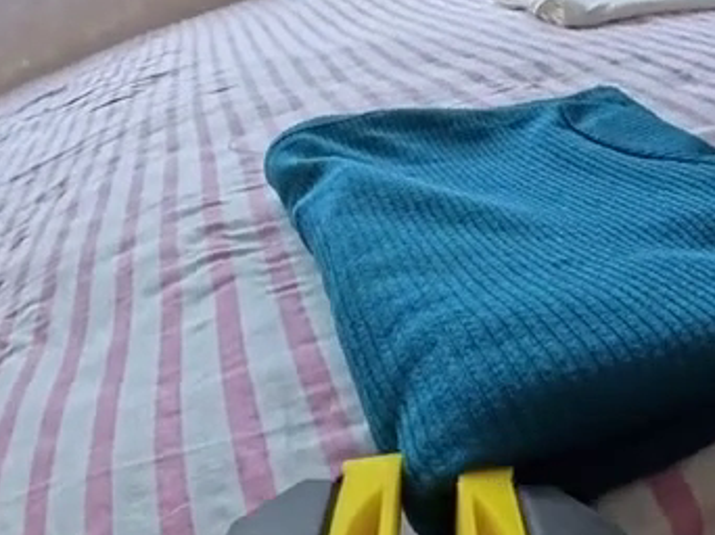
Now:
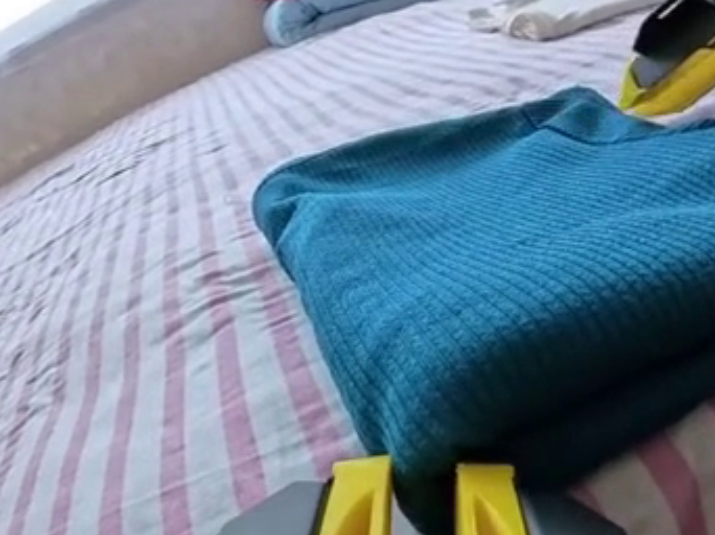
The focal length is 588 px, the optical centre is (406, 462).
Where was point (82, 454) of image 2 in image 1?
[67, 404]
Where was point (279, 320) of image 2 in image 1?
[284, 287]
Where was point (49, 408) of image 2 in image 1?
[30, 348]
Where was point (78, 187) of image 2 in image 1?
[70, 110]
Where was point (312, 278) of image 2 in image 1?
[337, 258]
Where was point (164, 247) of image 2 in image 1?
[162, 189]
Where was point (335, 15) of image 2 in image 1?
out of view
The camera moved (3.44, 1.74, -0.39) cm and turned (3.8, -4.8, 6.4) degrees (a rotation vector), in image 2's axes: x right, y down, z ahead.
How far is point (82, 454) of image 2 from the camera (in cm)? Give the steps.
In image 1: (67, 404)
Lens distortion: too large to triangulate
Depth by eye: about 44.3 cm
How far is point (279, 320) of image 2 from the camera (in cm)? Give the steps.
In image 1: (284, 287)
Lens distortion: small
Without the rotation = (284, 287) rotated by (-3.8, 4.8, -6.4) degrees = (320, 342)
Shift in x = 320 - 279 = 41 px
Pixels from centre = 320 - 406 = -86 px
Depth = (focal length * move right - pixels from centre * move ahead) / shift = (588 * 3.44 - (-86) * (-0.39)) / 41 = (2022.72 - 33.54) / 41 = 1989.18 / 41 = 48.5 cm
